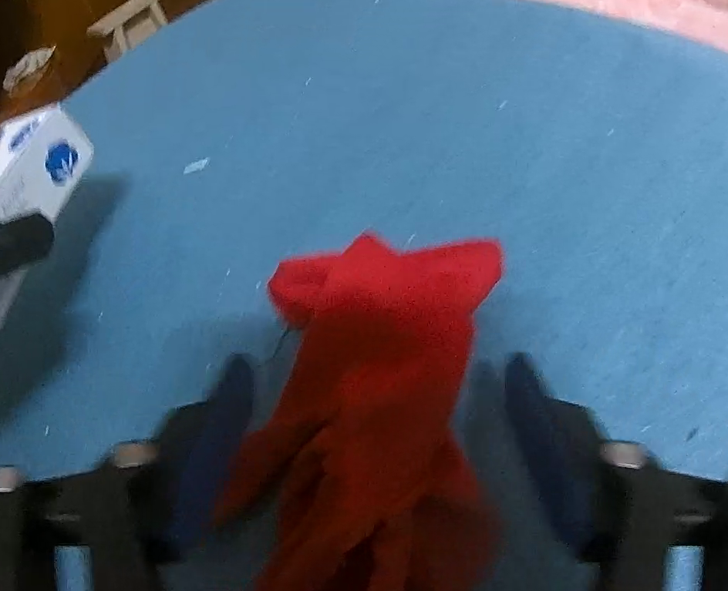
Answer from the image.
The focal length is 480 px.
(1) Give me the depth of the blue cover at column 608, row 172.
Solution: It's about 17.1 centimeters away.
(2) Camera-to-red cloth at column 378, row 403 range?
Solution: Maybe 12.0 centimeters.
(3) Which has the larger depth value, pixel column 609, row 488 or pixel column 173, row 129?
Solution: Pixel column 173, row 129, I'd say.
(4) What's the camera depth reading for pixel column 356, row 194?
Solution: About 18.8 centimeters.
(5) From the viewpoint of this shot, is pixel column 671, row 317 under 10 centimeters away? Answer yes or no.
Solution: no
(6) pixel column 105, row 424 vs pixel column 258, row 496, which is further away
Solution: Looks like pixel column 105, row 424.
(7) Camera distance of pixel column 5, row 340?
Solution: About 17.7 centimeters.
